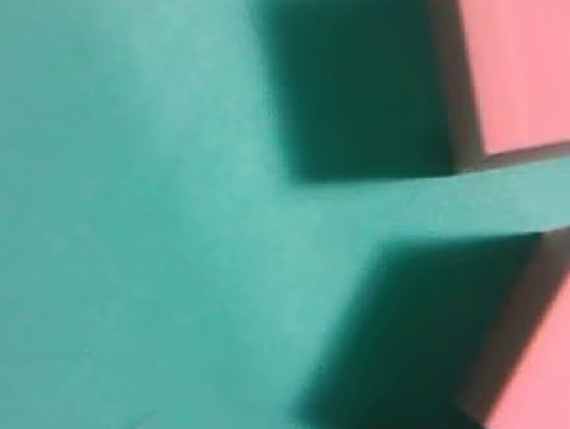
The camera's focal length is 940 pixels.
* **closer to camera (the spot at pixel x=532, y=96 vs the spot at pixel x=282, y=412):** the spot at pixel x=532, y=96
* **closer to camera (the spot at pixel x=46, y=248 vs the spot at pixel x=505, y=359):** the spot at pixel x=505, y=359
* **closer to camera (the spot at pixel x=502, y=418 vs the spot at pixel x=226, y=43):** the spot at pixel x=502, y=418
